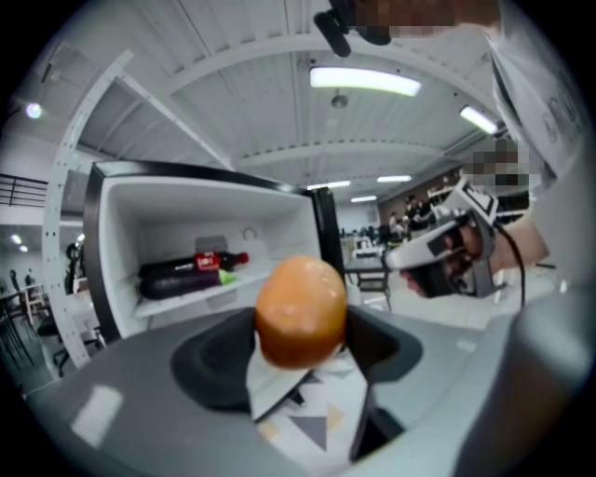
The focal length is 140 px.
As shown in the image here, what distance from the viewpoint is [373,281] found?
1.91m

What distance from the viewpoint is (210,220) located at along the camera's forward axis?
0.33 meters

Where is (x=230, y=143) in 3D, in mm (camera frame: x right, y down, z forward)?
(-1163, -1599, 1981)

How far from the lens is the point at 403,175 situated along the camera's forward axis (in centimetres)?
401.7

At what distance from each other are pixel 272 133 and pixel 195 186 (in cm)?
246.0

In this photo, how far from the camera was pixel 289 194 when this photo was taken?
291mm

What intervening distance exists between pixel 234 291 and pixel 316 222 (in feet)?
1.00

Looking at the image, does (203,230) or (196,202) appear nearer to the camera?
(196,202)

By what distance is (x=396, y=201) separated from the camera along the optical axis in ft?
16.48

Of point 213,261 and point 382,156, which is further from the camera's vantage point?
point 382,156

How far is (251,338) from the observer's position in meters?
0.07

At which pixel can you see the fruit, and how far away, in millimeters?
[300,312], 72 millimeters

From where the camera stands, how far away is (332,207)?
0.34 meters

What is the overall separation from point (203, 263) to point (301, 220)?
250 millimetres

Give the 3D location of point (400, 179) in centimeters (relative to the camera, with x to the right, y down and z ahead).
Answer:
(322.4, -186.1, 368.2)

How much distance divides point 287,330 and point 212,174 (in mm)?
208

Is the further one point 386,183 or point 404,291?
point 386,183

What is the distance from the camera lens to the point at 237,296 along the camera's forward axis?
0.38m

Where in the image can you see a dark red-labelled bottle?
[210,262]
